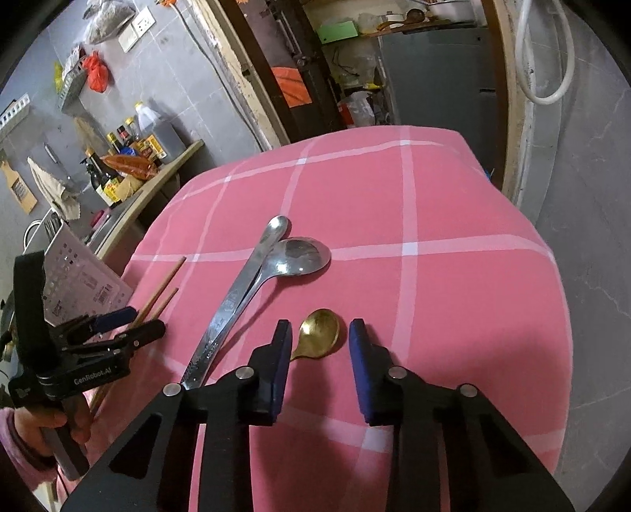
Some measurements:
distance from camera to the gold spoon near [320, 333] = 12.0cm
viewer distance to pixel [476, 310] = 9.5cm
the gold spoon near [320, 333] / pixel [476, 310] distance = 7.9cm
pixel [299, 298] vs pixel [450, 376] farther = Pixel [299, 298]
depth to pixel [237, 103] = 53.5cm
